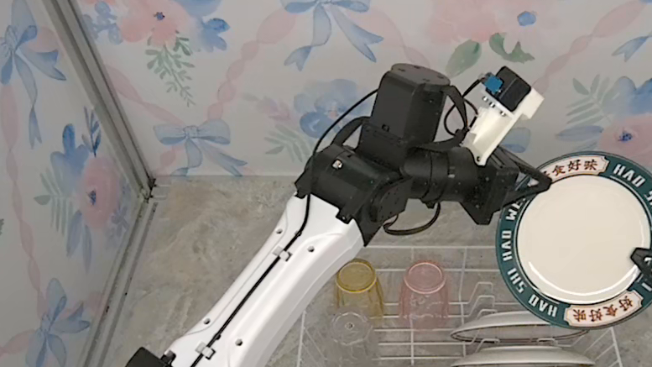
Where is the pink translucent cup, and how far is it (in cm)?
(421, 306), 95.9 cm
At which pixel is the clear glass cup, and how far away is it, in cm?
(349, 339), 86.4 cm
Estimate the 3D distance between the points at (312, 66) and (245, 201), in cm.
30.0
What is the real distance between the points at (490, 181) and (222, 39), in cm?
63.1
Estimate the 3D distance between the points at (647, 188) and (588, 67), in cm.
45.6
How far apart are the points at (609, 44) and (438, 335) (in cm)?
56.1
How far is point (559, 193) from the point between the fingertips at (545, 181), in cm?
2.1
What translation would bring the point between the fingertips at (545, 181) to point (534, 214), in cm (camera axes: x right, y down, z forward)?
-1.1, 3.7, 0.0
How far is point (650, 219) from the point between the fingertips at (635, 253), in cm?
4.1
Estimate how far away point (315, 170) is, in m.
0.546
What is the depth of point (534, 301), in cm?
71.4
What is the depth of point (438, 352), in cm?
99.3
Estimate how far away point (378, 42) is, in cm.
103.8
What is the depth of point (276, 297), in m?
0.495
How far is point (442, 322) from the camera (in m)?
0.995
